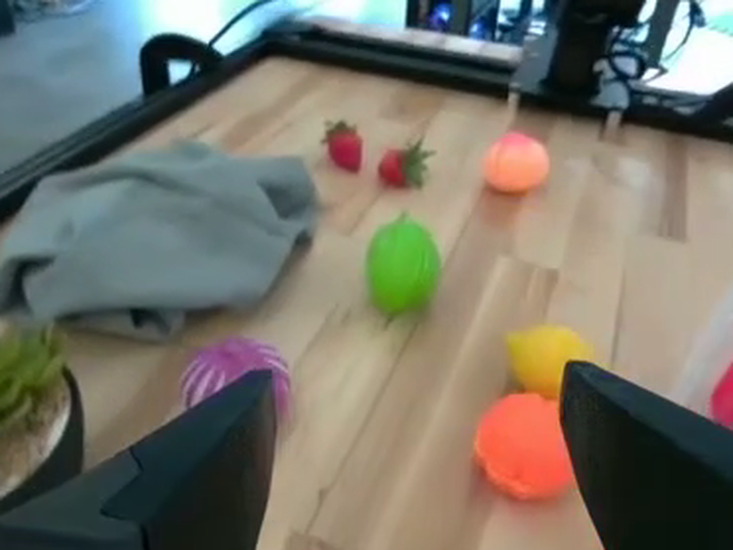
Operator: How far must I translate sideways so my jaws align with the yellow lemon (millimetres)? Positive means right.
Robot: +91
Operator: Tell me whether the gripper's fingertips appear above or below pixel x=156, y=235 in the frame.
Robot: Below
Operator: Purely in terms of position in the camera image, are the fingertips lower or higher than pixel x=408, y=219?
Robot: Lower
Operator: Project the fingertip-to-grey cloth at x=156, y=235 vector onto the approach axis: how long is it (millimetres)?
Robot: 283
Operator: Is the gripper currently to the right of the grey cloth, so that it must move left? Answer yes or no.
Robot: Yes
